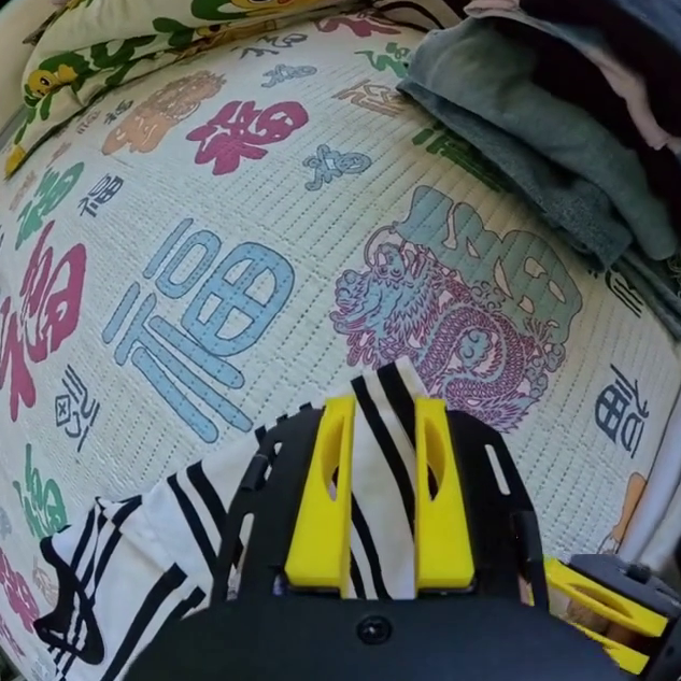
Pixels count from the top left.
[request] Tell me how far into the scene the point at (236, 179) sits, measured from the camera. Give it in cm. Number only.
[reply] 23.4
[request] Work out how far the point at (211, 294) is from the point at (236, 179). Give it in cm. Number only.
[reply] 10.8
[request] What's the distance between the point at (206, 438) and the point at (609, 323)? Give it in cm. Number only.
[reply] 30.7
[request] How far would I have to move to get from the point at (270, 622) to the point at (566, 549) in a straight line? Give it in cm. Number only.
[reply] 21.0
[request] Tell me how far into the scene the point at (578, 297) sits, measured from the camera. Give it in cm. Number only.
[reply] 18.8
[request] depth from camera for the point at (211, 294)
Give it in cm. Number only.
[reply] 20.1
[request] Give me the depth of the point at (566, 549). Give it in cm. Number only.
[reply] 13.4
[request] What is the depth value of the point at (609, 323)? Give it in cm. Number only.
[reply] 18.1
